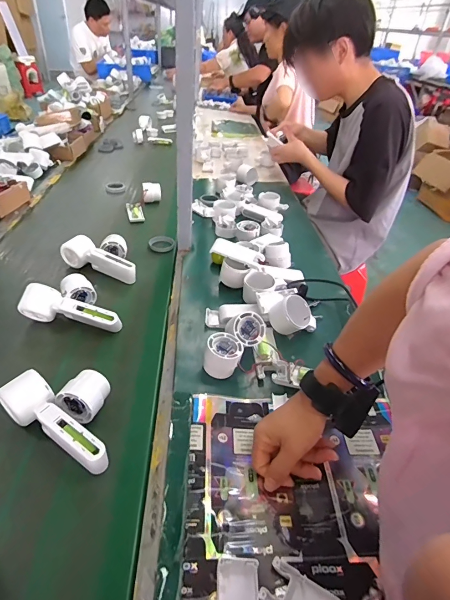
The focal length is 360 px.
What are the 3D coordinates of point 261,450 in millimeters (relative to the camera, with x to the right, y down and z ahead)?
(43, 178, 421)

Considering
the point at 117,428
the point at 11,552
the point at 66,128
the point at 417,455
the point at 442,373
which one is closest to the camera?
the point at 442,373

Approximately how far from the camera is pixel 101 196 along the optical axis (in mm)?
1060

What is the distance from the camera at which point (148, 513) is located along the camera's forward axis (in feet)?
1.26

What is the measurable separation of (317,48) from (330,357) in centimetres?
98.8

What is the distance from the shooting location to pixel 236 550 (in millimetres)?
360

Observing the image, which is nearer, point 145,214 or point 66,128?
point 145,214

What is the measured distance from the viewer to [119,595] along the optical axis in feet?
1.18

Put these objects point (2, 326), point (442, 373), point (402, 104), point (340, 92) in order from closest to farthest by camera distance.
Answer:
point (442, 373) < point (2, 326) < point (402, 104) < point (340, 92)

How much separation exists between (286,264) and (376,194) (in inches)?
19.96

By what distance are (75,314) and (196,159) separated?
0.91m

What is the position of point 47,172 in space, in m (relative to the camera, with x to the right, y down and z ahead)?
(-0.574, -0.412, 1.149)

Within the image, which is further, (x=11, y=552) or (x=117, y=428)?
(x=117, y=428)

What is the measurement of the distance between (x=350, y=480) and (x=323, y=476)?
32 mm

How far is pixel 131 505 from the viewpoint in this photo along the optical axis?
0.42m

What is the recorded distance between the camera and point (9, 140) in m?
1.15

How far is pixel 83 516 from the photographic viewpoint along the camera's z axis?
392 mm

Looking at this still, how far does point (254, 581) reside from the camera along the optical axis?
0.34 metres

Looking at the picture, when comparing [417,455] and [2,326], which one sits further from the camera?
[2,326]

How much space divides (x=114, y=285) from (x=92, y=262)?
72 mm

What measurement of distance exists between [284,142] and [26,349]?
38.62 inches

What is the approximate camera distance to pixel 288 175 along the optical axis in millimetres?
2027

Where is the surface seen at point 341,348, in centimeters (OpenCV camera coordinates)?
(13.2, 5.5, 40.4)
